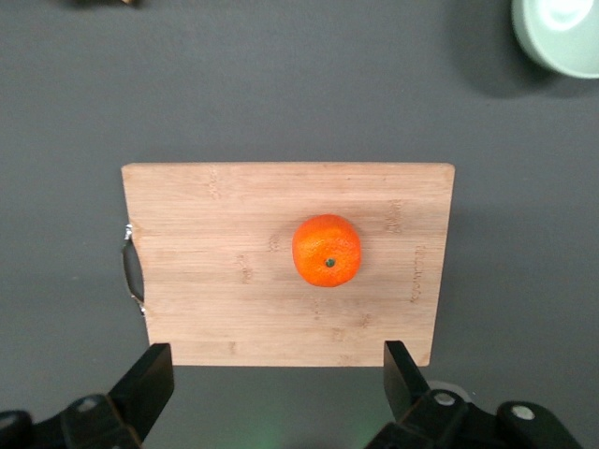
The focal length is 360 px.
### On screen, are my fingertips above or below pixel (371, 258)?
below

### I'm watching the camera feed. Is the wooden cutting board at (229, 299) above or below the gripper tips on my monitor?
above

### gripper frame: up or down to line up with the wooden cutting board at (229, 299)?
down

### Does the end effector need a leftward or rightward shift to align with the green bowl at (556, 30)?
right

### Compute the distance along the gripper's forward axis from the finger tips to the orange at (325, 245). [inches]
6.3 inches

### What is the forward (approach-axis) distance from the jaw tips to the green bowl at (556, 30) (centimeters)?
17.6 centimeters

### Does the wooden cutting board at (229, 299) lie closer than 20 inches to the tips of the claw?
yes

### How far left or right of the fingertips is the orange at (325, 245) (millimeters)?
right by 30 millimeters

